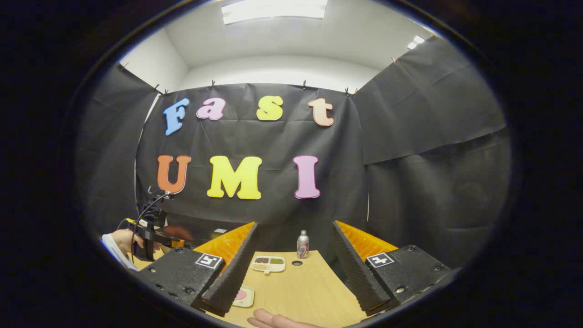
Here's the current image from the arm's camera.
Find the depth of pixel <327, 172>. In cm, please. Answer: 100.0 cm.
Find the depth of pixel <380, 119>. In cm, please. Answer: 81.2 cm.
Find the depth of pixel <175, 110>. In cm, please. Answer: 85.5 cm.
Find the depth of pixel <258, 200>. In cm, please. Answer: 90.3 cm.
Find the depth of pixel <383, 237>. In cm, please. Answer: 71.1 cm.
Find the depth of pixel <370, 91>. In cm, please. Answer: 85.7 cm.
